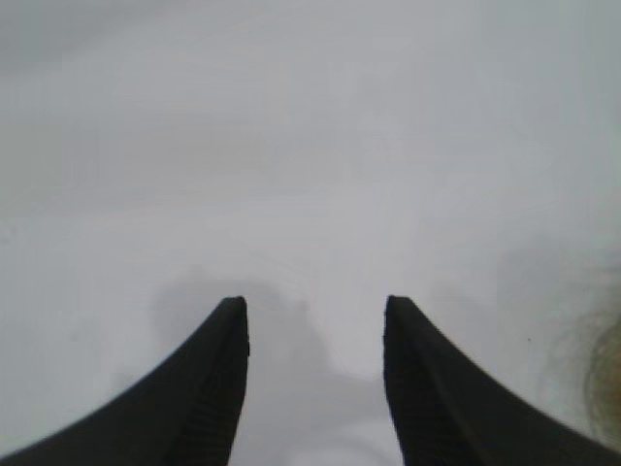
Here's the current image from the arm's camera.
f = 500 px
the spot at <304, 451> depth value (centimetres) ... 30.4
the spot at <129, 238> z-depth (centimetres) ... 33.9
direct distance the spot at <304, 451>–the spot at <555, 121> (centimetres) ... 27.5
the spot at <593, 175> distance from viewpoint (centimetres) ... 34.2
